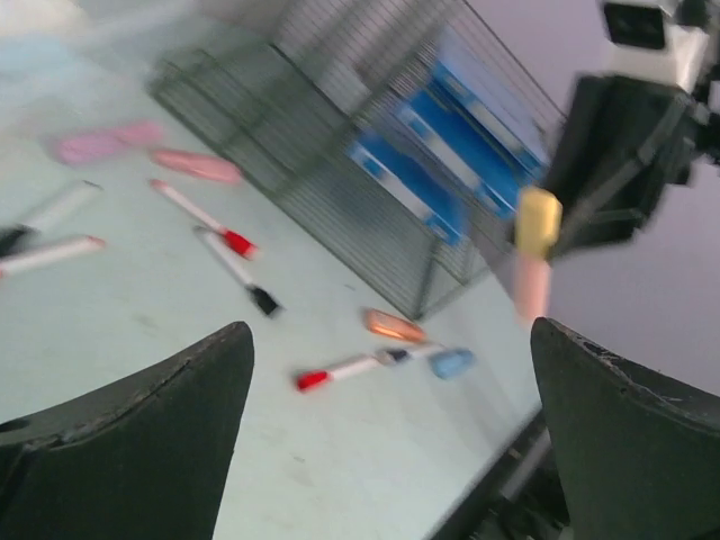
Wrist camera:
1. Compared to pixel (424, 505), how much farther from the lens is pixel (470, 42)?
I'd say 39.4 centimetres.
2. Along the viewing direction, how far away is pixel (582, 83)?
30.8 centimetres or so.
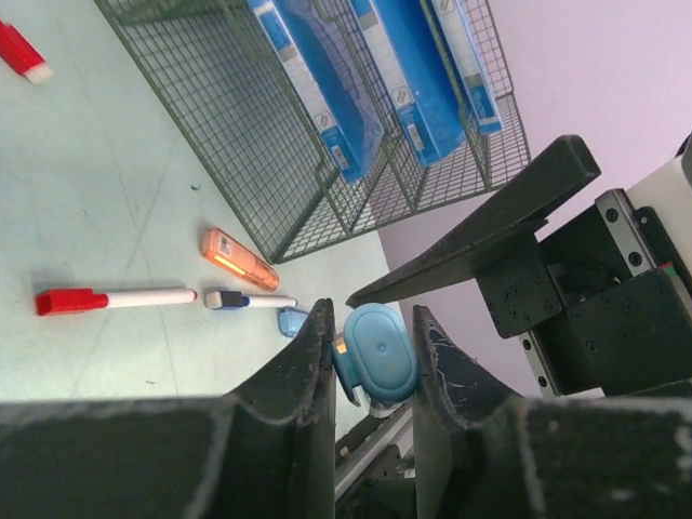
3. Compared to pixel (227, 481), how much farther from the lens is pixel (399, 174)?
I'd say 33.5 centimetres.
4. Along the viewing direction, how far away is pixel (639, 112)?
59.1 centimetres or so.
